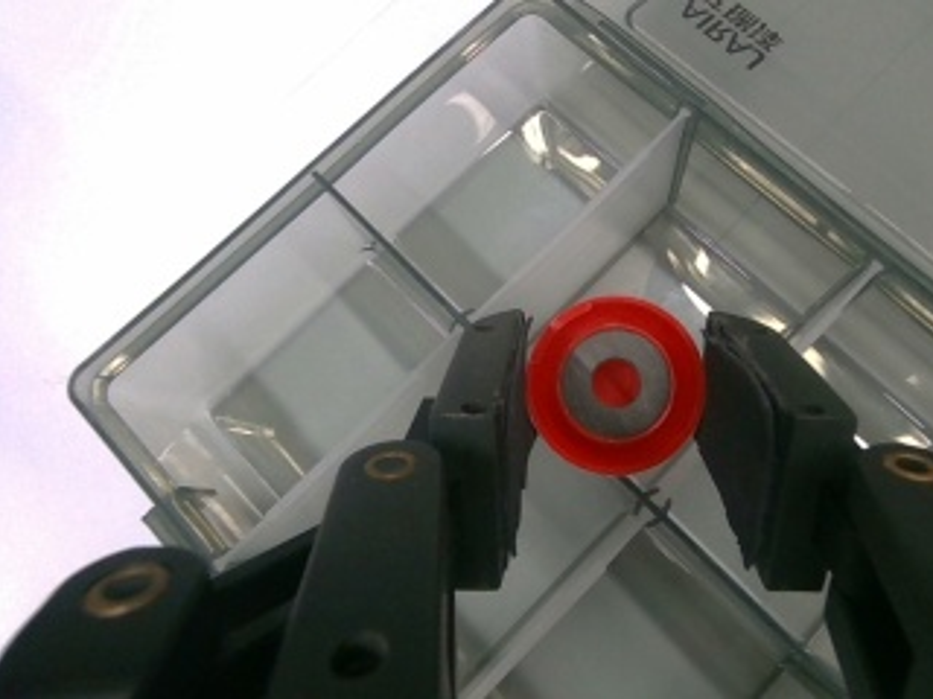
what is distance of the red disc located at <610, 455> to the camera 0.090 m
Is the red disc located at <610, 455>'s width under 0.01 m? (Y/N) N
